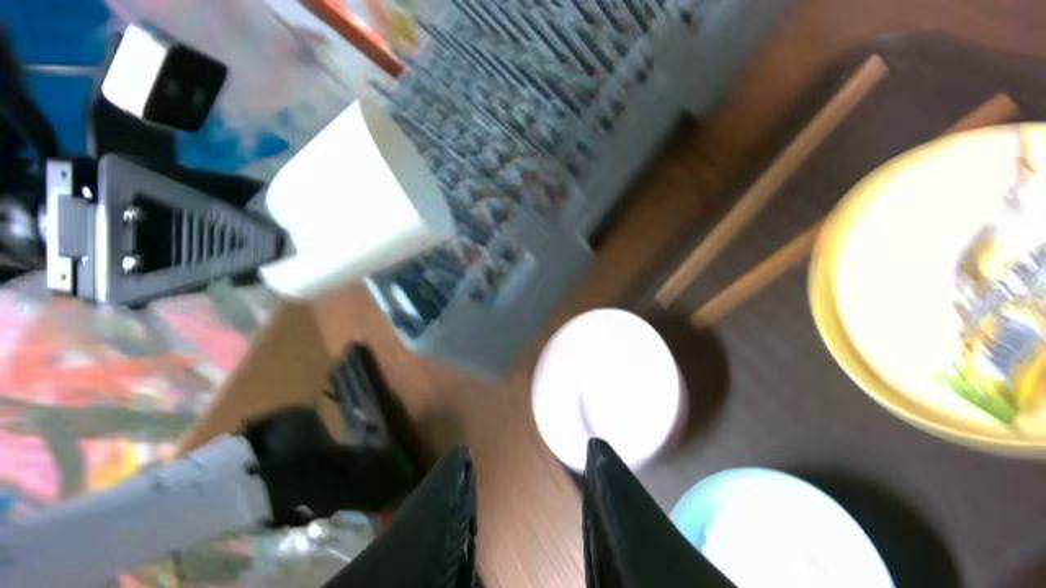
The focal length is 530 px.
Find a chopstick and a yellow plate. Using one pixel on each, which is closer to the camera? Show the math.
Chopstick: pixel (873, 71), depth ≈ 38.4 cm
Yellow plate: pixel (906, 219), depth ≈ 33.9 cm
Depths: 33.9 < 38.4
Closer: yellow plate
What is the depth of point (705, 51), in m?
0.44
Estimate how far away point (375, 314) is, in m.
0.70
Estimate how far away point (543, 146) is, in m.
0.57
